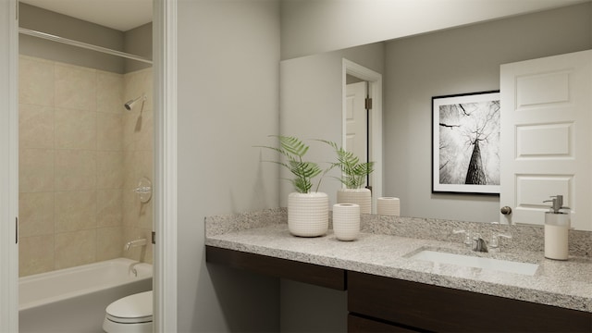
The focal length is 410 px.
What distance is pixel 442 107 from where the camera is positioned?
1834mm

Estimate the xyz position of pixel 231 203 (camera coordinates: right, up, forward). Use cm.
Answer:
(-32, -19, 208)

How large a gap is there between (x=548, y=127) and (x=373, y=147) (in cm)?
74

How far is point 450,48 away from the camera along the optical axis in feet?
5.96

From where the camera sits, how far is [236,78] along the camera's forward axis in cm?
210

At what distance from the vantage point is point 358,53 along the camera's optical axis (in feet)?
6.77

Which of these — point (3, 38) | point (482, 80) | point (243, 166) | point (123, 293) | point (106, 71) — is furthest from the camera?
point (106, 71)

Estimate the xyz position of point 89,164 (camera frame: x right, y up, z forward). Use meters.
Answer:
(-1.68, 0.02, 3.35)

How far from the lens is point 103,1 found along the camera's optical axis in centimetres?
296

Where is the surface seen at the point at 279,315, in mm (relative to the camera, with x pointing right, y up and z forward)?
(-95, -878, 2424)

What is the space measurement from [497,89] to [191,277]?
1562mm

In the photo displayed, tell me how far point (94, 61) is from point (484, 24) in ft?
9.68

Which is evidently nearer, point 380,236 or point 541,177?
point 541,177

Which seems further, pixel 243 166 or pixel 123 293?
pixel 123 293

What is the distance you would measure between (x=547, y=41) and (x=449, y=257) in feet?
3.05

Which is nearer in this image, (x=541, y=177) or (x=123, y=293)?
(x=541, y=177)

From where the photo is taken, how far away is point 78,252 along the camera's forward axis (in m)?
3.28

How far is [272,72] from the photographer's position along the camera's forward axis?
2.33 metres

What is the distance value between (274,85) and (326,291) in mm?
1179

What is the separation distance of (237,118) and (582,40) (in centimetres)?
149

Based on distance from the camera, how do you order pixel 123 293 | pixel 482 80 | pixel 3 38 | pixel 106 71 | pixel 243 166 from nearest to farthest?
pixel 3 38, pixel 482 80, pixel 243 166, pixel 123 293, pixel 106 71

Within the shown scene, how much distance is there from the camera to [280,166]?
7.77ft

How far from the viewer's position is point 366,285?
1.48 metres
